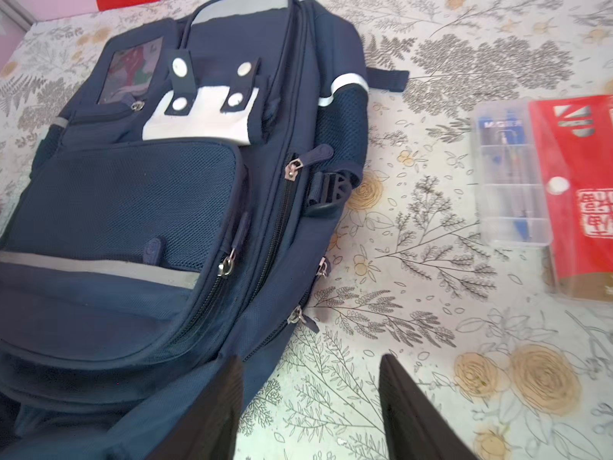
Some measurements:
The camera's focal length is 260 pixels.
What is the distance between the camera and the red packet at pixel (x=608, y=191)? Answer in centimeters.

18.9cm

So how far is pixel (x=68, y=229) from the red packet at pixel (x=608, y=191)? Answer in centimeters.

42.6cm

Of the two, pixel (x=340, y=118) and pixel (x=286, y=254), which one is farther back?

pixel (x=340, y=118)

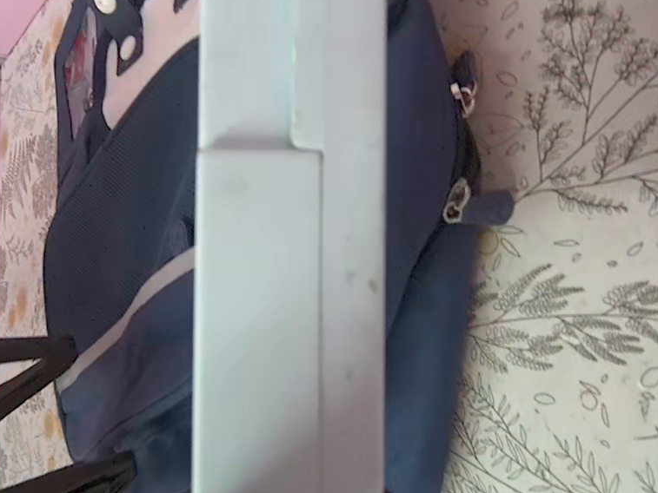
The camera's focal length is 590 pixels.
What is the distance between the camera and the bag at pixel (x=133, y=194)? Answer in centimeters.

29.5cm

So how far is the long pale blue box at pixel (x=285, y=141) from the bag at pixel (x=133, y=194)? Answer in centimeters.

23.9cm

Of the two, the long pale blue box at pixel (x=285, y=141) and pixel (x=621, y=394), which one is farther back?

pixel (x=621, y=394)

